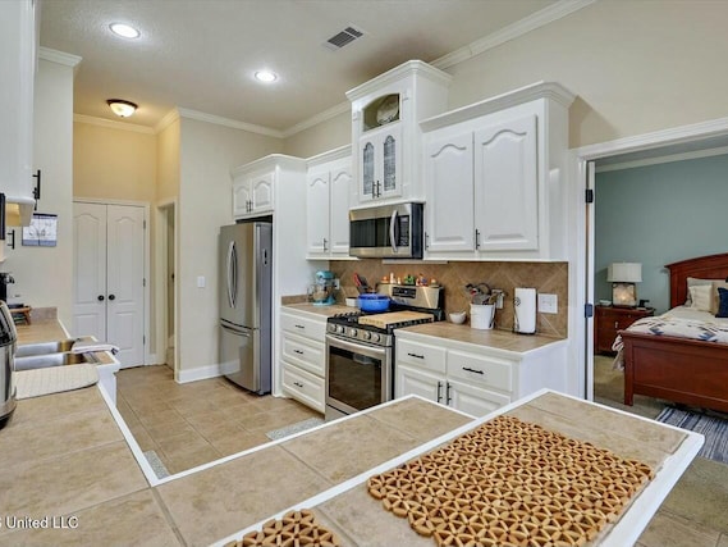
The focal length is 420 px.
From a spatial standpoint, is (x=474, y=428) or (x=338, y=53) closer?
(x=474, y=428)

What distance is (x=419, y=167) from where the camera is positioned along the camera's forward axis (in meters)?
3.11

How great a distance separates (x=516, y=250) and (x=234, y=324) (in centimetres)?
313

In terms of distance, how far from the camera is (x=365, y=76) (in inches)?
147

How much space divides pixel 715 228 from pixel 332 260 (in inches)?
192

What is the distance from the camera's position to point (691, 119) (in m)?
2.09

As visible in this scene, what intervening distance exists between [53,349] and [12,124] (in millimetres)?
1505

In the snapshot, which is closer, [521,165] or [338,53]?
[521,165]

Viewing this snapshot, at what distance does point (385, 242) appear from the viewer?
3.34m

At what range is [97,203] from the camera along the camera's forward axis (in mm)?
5049

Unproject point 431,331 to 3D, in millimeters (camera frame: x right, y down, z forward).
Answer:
(482, 406, 2927)

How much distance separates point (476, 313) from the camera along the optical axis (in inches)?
118

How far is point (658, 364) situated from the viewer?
3.80 metres

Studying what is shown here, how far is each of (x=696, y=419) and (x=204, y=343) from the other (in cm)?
493

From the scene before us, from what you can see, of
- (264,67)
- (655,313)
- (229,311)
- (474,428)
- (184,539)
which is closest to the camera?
(184,539)

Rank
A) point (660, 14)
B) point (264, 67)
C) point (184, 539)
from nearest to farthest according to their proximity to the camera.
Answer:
1. point (184, 539)
2. point (660, 14)
3. point (264, 67)

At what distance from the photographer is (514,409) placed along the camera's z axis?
1.29 m

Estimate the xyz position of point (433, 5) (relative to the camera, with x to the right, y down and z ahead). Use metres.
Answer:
(0.44, -1.71, 2.65)

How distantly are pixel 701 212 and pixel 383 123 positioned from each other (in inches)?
182

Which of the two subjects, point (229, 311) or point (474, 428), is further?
point (229, 311)

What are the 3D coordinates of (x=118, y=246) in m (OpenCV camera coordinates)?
(-3.02, -0.33, 5.24)

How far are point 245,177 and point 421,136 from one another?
2.46 meters

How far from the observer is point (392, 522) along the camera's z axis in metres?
0.72
